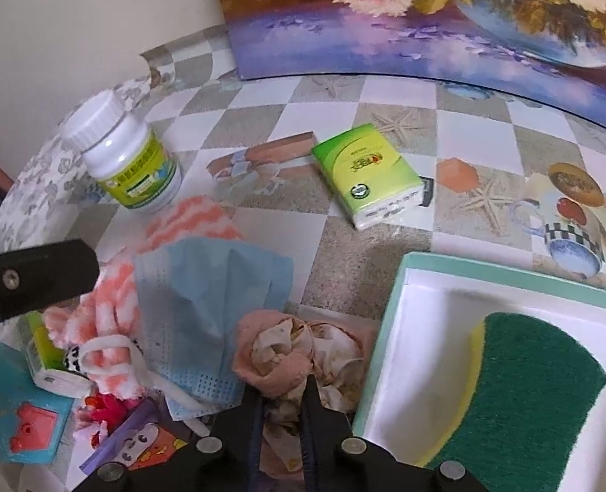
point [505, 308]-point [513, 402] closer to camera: point [513, 402]
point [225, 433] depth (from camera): 78 mm
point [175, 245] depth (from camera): 144 mm
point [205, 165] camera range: 264 mm
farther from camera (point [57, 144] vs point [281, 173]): point [57, 144]
